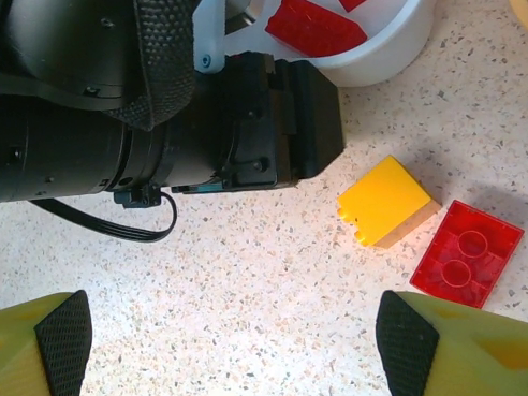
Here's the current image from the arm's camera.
The distance from the yellow lego @ 385,202 to the flat red lego @ 467,253 is 0.043m.
The width across the yellow lego @ 385,202 works out to 0.039m.
The distance from the camera to the yellow lego @ 385,202 comes out to 0.217m.
